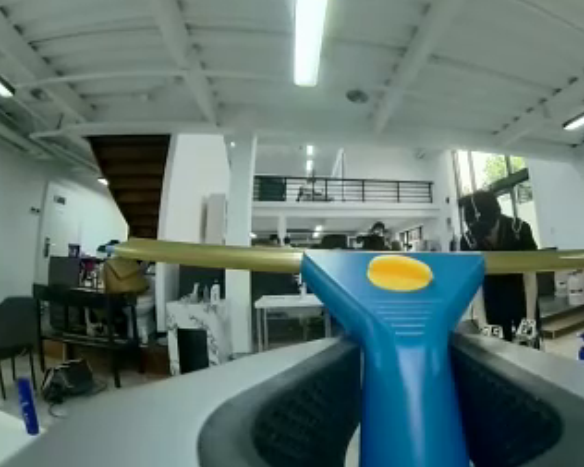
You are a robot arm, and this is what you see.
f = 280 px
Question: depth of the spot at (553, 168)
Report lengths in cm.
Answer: Around 370.9 centimeters

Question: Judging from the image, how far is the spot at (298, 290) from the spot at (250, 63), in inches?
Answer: Around 100.9 inches

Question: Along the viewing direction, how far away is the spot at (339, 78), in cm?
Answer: Around 268.7 centimeters

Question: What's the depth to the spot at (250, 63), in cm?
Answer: Around 259.9 centimeters

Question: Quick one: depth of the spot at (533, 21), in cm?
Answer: Around 131.4 centimeters

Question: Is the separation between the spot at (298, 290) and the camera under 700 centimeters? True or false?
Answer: True

